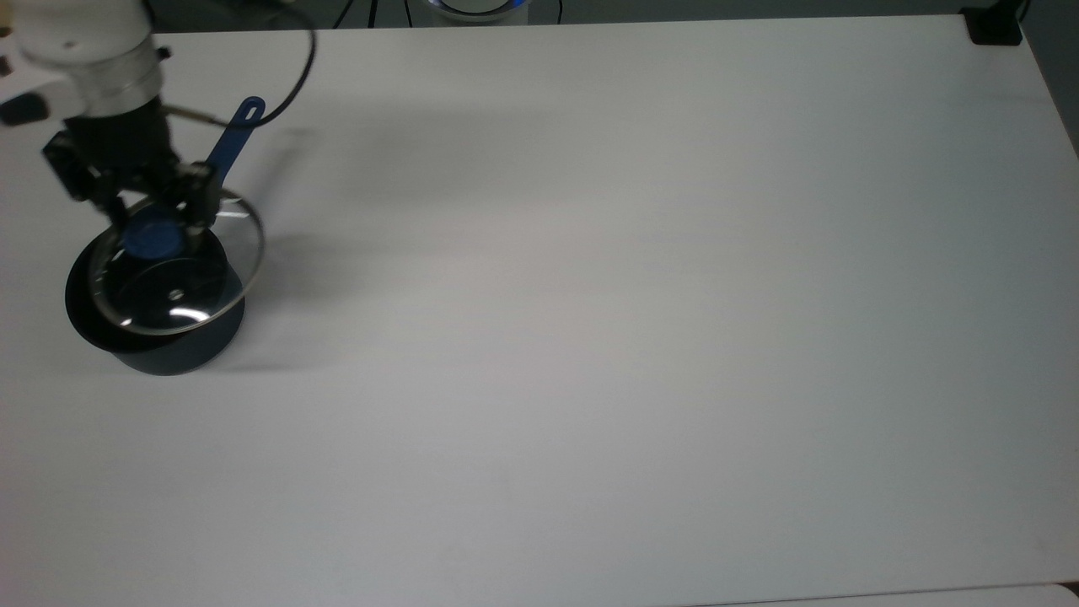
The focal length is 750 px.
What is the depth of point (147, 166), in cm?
62.2
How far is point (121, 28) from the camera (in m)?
0.518
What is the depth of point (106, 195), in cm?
65.0
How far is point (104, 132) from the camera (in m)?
0.567
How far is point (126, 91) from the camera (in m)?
0.545
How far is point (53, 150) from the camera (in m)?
0.625
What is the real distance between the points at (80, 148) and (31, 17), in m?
0.118
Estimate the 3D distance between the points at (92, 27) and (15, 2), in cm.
4.3
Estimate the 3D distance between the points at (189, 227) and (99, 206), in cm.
7.7
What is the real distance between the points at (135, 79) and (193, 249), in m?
0.200
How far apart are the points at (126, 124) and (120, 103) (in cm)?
2.5
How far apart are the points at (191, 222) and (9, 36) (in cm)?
19.5
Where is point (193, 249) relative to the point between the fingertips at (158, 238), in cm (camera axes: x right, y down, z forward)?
3.6, 1.2, -0.5
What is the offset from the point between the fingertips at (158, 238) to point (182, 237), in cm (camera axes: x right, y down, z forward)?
3.5, 0.1, -2.5
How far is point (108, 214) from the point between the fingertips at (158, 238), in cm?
4.7
